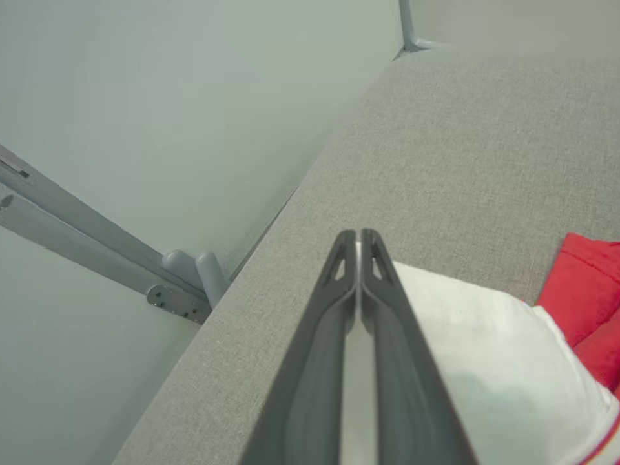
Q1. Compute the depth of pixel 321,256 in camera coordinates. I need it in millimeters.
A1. 314 mm

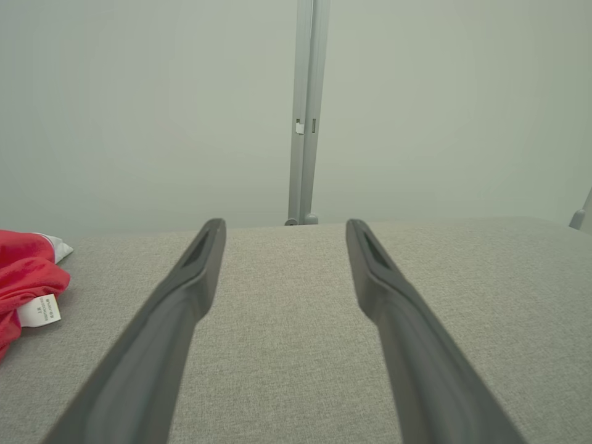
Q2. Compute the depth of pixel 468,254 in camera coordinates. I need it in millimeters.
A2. 446 mm

